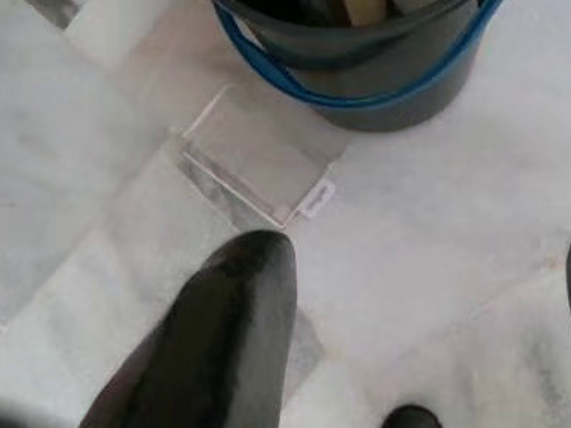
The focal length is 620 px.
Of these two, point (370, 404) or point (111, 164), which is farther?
point (111, 164)

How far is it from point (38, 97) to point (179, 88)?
0.20 meters

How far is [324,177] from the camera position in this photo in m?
0.71

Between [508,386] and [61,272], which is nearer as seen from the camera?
[508,386]

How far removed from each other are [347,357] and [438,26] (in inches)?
14.30

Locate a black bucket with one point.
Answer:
[362,58]

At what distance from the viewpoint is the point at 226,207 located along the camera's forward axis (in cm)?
73.4

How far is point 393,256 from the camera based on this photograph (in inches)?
26.30

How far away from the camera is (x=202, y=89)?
777mm

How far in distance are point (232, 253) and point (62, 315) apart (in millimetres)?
733

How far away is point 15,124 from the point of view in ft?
2.79

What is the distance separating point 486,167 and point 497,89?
9.2cm

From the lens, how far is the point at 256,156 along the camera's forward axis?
738 millimetres

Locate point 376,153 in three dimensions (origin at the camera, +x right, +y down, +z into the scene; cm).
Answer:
(10.5, -6.9, 69.8)

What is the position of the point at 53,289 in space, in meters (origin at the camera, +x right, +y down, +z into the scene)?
(-0.279, 0.092, 0.774)

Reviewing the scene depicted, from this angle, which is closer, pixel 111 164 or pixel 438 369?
pixel 438 369

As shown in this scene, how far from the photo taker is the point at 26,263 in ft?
2.60

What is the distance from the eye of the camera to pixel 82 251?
77.4 centimetres
